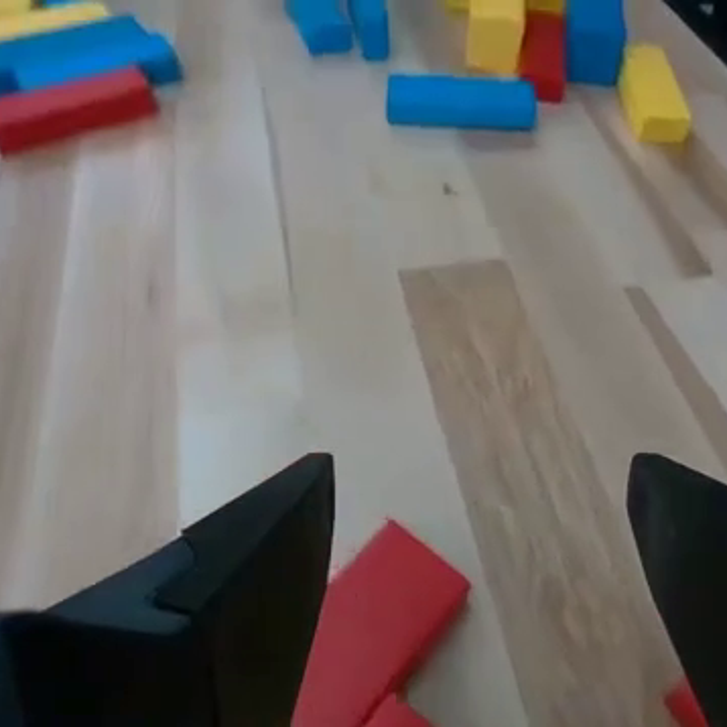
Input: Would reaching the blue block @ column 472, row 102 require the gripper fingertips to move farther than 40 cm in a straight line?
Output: No.
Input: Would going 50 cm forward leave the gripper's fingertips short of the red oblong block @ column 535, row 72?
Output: No.
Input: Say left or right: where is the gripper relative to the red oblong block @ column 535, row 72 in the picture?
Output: Left.
